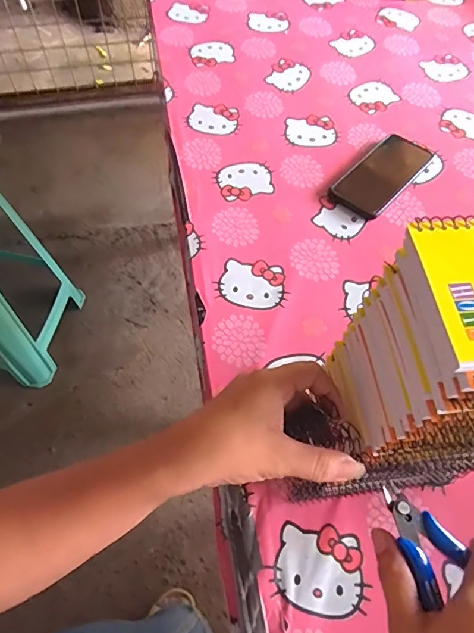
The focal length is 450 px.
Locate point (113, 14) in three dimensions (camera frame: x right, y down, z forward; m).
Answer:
(-0.329, -0.798, 1.227)

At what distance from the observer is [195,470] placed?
0.264 m

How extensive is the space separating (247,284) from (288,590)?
0.334m

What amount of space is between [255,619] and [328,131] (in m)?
0.660

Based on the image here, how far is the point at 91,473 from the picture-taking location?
0.279m

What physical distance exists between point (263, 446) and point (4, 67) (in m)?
1.413

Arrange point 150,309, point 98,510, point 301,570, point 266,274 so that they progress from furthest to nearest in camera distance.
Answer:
point 150,309 → point 266,274 → point 301,570 → point 98,510

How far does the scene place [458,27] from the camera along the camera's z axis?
898 mm

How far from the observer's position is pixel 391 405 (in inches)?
10.48

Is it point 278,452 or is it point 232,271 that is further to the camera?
point 232,271

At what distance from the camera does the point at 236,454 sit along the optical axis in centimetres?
26.5

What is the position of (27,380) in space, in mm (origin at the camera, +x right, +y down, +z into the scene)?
(-640, 195, 1354)

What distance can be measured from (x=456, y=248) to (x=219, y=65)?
0.725 meters

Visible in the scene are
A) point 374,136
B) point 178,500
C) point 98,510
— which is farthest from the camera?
point 178,500

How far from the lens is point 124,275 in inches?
63.50

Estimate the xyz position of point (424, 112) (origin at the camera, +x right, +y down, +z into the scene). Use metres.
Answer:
(0.305, -0.329, 0.757)

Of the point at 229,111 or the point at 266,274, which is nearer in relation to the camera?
the point at 266,274

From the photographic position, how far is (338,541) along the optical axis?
16.24 inches

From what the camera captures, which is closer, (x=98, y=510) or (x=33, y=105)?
(x=98, y=510)

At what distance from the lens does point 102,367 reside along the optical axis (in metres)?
1.376

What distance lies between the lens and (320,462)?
11.00 inches

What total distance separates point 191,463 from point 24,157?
4.515 ft
